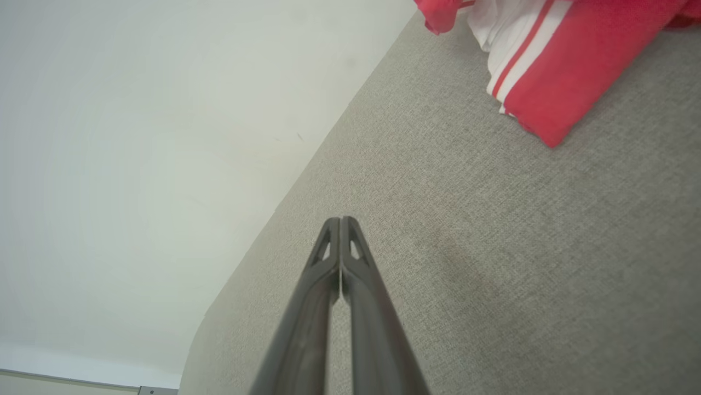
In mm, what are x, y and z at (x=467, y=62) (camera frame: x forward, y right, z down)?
(233, 103, -138)

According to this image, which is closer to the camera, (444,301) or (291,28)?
(444,301)

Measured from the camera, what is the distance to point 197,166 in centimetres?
59.6

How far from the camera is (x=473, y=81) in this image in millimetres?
215

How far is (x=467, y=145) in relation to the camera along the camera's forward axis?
7.39 inches

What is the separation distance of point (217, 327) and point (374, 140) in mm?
417

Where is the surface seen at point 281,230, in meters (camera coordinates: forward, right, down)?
(0.437, -0.113, 0.019)

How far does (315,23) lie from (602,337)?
0.588 metres

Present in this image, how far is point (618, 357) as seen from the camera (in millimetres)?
92

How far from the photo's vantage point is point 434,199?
0.189 metres

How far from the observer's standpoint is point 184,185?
2.012 feet

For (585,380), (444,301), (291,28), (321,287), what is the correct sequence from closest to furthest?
(321,287) < (585,380) < (444,301) < (291,28)

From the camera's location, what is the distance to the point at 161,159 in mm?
572

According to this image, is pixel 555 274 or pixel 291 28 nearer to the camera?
pixel 555 274

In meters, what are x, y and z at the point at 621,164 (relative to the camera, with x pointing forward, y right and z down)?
(0.112, 0.118, -0.024)

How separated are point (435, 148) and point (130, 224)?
72.0 cm

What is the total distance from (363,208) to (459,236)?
0.382 ft

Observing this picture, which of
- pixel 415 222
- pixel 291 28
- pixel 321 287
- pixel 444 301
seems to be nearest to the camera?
pixel 321 287

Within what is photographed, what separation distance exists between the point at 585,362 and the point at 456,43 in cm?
28.5

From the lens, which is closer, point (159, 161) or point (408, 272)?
point (408, 272)

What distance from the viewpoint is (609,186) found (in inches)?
4.44

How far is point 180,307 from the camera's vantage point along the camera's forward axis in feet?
2.652
